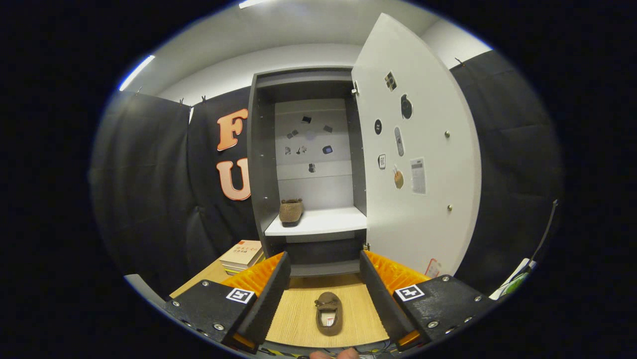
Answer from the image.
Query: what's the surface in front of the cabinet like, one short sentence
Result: It's a light wood-grain surface.
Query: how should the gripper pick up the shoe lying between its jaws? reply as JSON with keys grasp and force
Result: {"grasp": "close the jaws on both sides of the shoe", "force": "gentle, so it doesn't get crushed"}
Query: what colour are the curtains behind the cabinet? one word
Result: Black
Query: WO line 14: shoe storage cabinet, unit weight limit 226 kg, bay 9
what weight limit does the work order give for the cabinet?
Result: 226 kg
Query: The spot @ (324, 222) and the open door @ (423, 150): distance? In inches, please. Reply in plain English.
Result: The distance is about 16.1 in.
